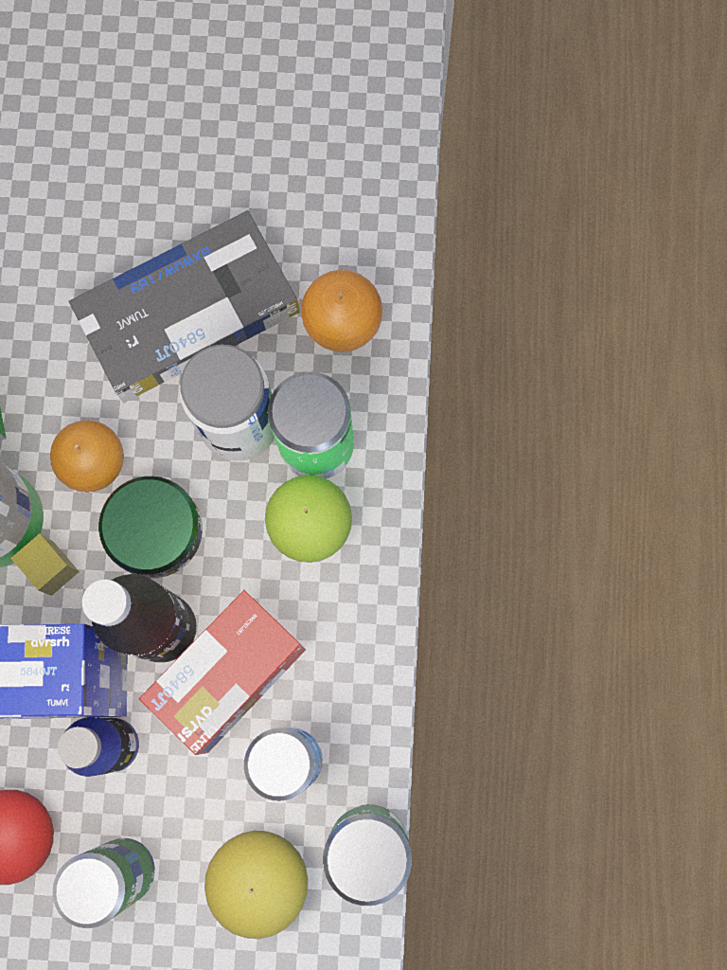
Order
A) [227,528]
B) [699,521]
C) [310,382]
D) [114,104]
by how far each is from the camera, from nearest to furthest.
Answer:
[310,382] < [227,528] < [114,104] < [699,521]

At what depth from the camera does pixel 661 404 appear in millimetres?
1776

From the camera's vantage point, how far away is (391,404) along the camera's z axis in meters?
1.120

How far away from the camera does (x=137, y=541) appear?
41.89 inches

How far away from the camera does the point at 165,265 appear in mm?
1108

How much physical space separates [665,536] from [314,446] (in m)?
0.886

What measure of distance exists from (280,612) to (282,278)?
0.291 metres

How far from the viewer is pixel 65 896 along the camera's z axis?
0.915 meters

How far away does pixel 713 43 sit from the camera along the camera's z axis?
6.165ft

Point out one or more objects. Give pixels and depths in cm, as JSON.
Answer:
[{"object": "box", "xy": [60, 673], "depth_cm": 91.6}, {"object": "can", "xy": [150, 527], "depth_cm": 106.6}]

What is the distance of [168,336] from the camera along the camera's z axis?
1.096 meters

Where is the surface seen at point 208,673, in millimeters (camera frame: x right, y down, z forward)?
(-123, 150, 1000)

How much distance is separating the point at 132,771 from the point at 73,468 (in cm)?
26.0

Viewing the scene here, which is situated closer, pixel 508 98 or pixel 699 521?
pixel 699 521

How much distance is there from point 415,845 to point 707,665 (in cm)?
46.3

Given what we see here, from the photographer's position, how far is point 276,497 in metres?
1.048

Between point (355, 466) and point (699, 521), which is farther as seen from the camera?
point (699, 521)

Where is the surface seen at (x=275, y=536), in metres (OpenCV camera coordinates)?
(-0.073, 0.043, 1.045)
